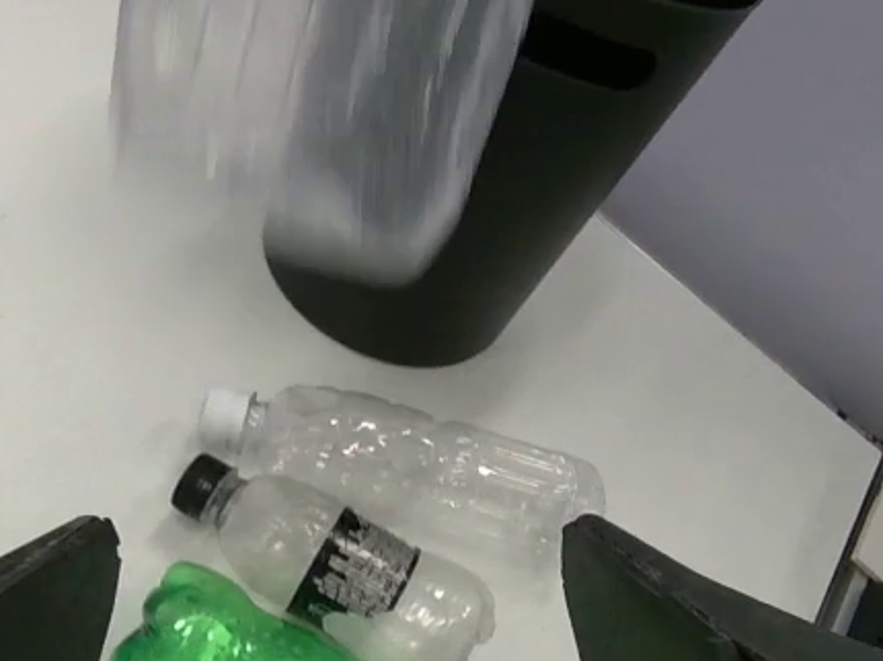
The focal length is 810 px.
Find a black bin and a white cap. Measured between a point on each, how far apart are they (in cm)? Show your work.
Black bin: pixel (637, 15), depth ≈ 31.2 cm
White cap: pixel (222, 421), depth ≈ 39.0 cm
Offset in the image plane ≈ 23.6 cm
Depth offset = 39.0 - 31.2 = 7.8 cm
Distance = sqrt(offset in the image plane^2 + depth offset^2) = sqrt(23.6^2 + 7.8^2) = 24.9 cm
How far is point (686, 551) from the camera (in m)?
0.504
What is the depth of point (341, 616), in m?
0.351
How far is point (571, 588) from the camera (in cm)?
14.6
